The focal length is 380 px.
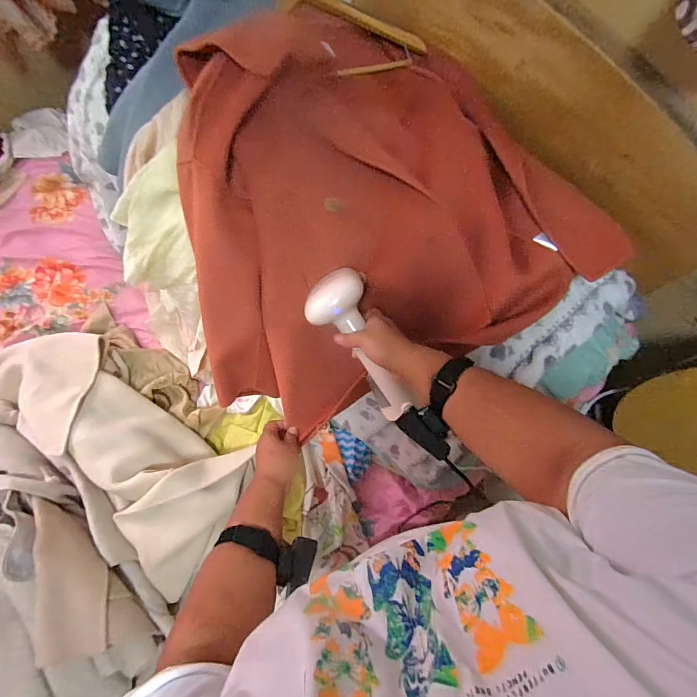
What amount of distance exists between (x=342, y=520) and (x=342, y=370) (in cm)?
35.0

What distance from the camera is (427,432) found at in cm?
46.3

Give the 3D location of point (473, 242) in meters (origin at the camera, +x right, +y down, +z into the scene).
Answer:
(0.191, -0.164, 0.589)

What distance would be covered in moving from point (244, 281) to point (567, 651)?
0.556m

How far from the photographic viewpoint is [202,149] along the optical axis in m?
0.549

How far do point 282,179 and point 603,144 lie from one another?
52.9cm

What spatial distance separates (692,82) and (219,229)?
27.36 inches

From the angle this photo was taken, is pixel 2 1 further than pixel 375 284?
Yes

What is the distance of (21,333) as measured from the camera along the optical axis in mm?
899

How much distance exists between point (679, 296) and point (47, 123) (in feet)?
5.181

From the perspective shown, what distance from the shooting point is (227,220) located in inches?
22.54

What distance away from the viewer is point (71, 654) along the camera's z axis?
2.117ft

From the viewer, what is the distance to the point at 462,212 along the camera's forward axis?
0.589m

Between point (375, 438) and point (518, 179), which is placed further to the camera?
point (375, 438)

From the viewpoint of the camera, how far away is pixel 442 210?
598 millimetres

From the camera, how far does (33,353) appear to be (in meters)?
0.798

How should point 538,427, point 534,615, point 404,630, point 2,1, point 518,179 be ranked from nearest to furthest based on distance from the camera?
point 534,615 → point 404,630 → point 538,427 → point 518,179 → point 2,1

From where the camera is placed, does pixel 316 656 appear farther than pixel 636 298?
No

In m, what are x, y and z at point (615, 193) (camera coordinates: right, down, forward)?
(0.470, -0.275, 0.677)

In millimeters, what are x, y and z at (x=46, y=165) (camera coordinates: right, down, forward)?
(-817, -496, 1002)

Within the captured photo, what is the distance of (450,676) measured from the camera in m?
0.228

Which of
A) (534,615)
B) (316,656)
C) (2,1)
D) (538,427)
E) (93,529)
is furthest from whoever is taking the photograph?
(2,1)

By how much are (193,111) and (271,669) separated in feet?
2.175
